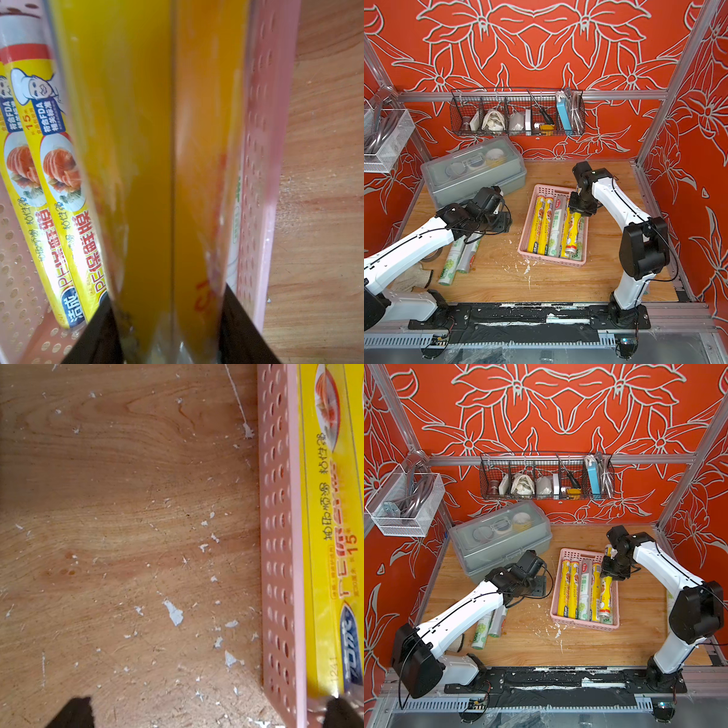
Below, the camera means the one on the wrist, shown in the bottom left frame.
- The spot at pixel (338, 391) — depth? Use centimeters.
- Roughly 24.5 centimeters.
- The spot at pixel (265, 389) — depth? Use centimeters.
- Roughly 25.1 centimeters.
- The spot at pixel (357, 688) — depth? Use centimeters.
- Roughly 24.7 centimeters.
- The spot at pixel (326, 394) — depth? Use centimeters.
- Roughly 25.0 centimeters.
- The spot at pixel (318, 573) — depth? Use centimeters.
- Roughly 23.8 centimeters.
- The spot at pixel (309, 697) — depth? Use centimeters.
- Roughly 24.2 centimeters.
